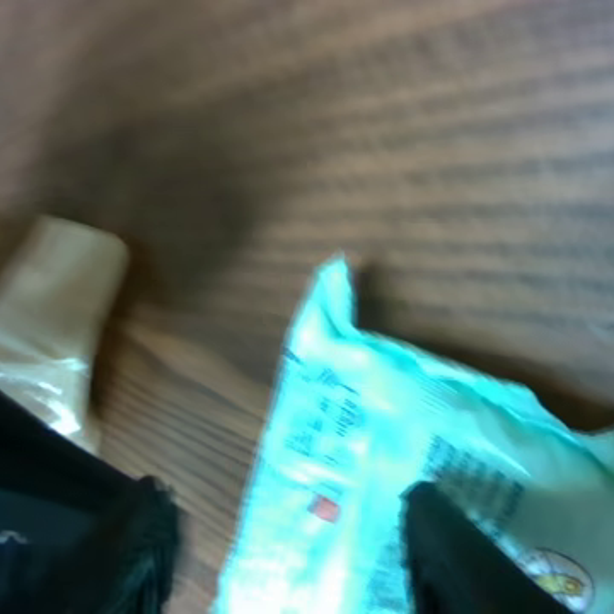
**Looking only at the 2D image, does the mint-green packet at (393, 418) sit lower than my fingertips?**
no

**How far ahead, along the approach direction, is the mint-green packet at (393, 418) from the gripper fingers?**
1.4 centimeters

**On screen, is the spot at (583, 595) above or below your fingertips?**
below

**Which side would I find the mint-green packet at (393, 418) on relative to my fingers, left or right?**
right

